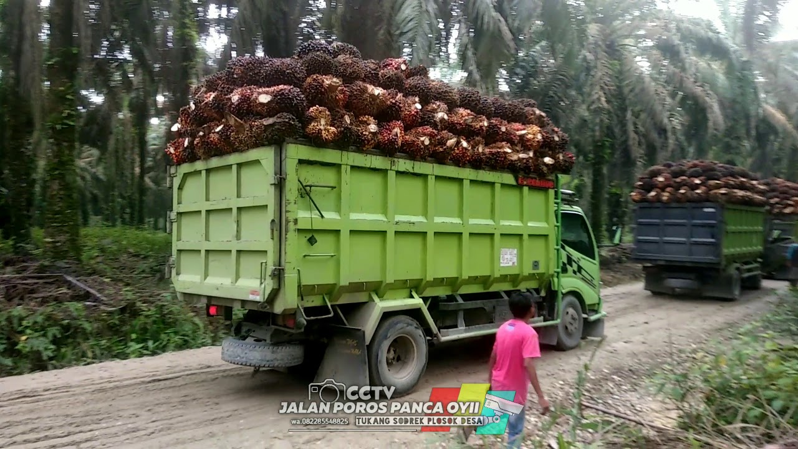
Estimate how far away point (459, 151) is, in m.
6.270
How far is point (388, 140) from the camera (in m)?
5.605
